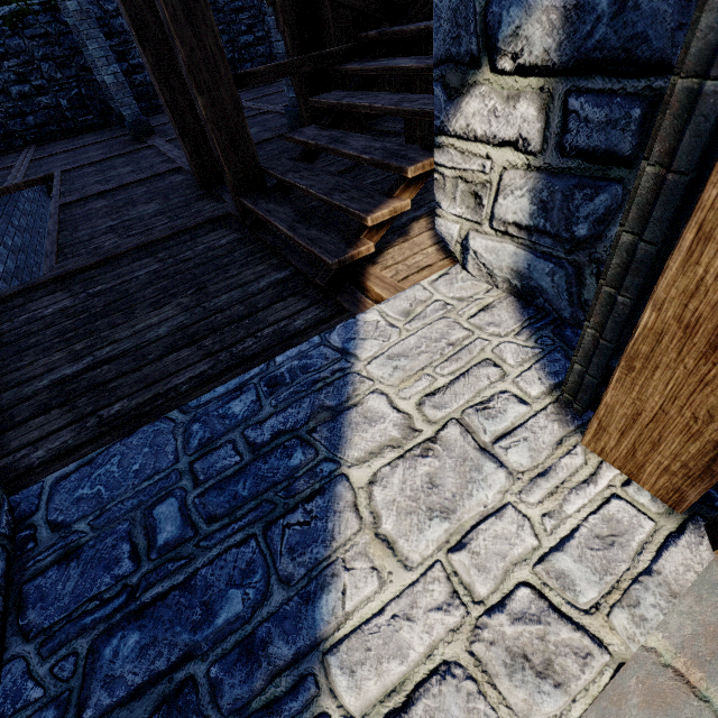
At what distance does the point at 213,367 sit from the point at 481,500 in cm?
172

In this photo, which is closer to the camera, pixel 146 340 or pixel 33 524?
pixel 33 524

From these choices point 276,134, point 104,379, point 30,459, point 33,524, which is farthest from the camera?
point 276,134

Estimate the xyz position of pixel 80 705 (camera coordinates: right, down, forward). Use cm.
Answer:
(-88, 109, 113)

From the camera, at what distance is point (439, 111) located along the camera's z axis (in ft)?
6.70

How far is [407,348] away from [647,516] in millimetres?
1248

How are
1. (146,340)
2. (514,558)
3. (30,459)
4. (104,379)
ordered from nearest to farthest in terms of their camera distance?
(514,558) → (30,459) → (104,379) → (146,340)

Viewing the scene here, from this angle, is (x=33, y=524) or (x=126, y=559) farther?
(x=33, y=524)

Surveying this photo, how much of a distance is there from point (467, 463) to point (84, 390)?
93.4 inches

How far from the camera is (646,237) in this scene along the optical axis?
99cm

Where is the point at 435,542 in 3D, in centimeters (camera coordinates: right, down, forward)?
(28, 67, 131)

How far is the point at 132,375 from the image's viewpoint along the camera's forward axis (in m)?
2.34

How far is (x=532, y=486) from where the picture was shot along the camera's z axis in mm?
1396

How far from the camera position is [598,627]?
3.51ft

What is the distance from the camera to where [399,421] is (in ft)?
5.61

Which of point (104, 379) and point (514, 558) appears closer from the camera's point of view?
point (514, 558)

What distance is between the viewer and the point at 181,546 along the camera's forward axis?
144 cm

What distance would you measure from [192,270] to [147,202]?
2.71 m

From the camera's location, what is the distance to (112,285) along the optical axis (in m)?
3.34

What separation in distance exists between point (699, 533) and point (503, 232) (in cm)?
159

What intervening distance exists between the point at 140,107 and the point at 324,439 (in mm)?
16284

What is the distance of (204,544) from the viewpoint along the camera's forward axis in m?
1.43

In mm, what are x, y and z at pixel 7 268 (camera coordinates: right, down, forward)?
(-6525, -1675, 6660)
